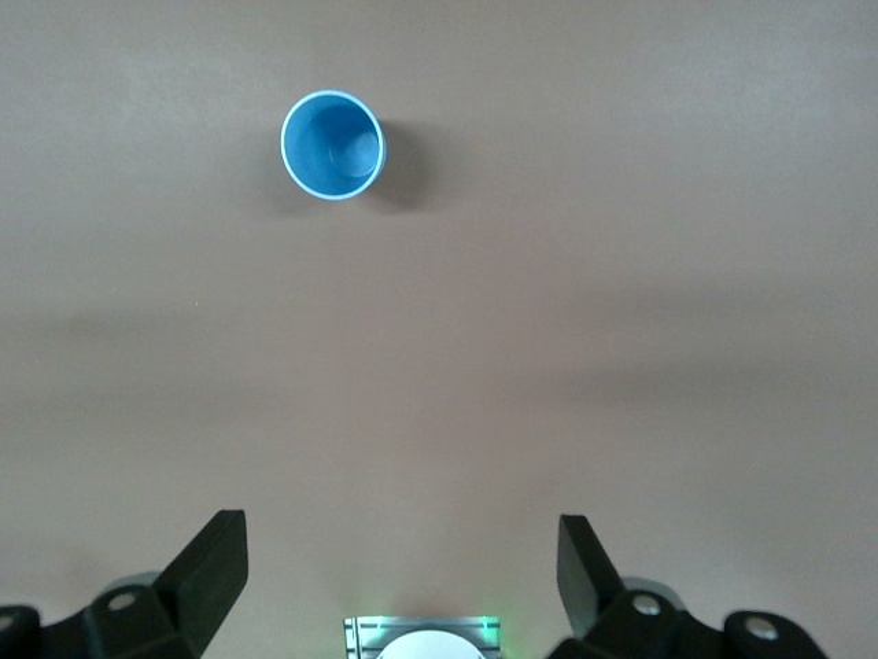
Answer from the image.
**Give the end-effector-frame move to the light-blue cup at pixel (x=334, y=147), all three parts.**
0.087 m left, 0.191 m up and 0.355 m forward

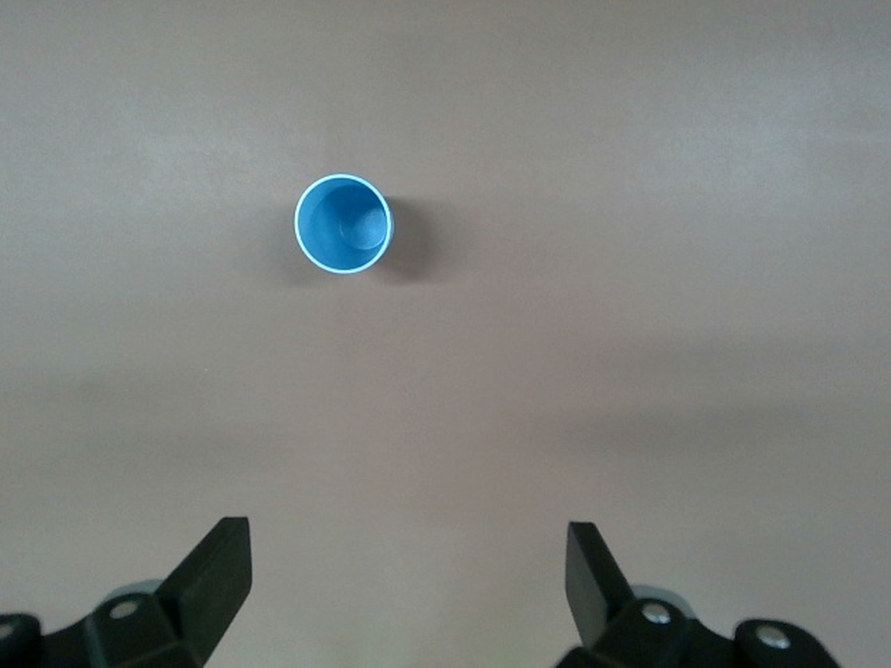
**Give the end-effector-frame move to the light-blue cup at pixel (x=341, y=216), all three parts.**
0.090 m left, 0.133 m up and 0.377 m forward

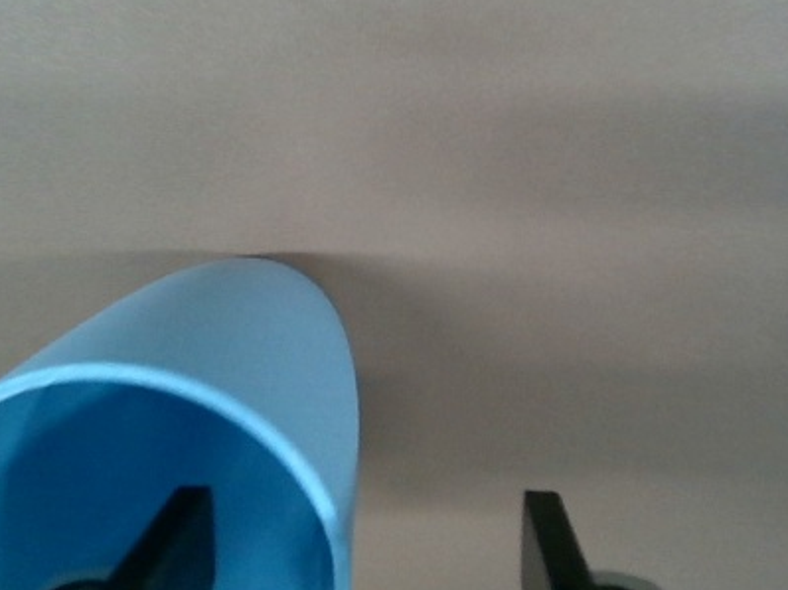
**Give the end-effector-frame move to the light-blue cup at pixel (x=214, y=381), all three parts.**
0.023 m left, 0.043 m up and 0.038 m back

